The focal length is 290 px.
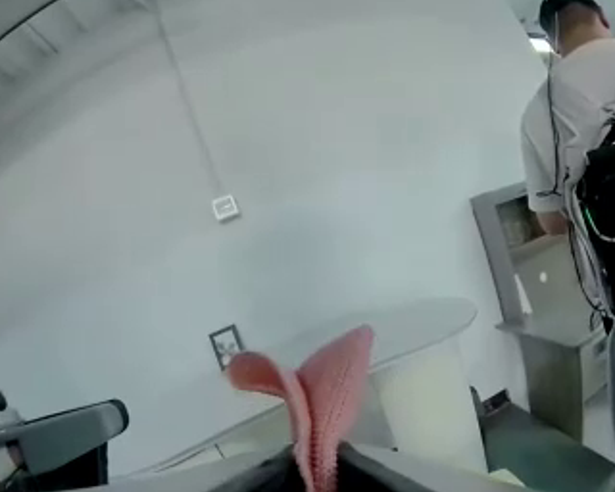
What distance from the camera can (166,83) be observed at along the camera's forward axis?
1.188 meters

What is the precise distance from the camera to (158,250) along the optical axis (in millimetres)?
1108

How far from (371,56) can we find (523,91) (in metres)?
0.892

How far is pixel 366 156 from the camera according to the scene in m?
1.211

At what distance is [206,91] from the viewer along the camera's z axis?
119.5 centimetres

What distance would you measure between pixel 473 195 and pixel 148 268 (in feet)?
4.743

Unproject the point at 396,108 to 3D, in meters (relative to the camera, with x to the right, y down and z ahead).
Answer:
(0.394, -0.629, 1.249)

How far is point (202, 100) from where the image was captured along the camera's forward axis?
3.900 ft

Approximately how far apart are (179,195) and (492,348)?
5.108 ft

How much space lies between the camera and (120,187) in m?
1.124

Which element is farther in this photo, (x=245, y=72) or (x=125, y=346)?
(x=245, y=72)

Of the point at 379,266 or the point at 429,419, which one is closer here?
the point at 429,419

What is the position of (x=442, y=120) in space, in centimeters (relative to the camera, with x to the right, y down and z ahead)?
(62.2, -60.6, 126.3)

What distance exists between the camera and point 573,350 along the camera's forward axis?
0.798 m

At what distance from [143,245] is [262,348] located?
0.646m

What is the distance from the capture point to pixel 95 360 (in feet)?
3.383

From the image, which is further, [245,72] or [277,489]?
[245,72]

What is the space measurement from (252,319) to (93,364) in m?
0.752

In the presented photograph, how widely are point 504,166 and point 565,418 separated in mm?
1220

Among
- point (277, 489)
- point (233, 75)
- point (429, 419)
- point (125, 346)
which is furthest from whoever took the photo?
point (233, 75)

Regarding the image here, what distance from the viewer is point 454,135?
1.259 metres

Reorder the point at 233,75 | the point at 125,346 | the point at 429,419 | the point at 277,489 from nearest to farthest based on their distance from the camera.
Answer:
the point at 277,489 < the point at 429,419 < the point at 125,346 < the point at 233,75

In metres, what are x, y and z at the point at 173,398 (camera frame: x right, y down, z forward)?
(-0.566, 0.617, 1.036)
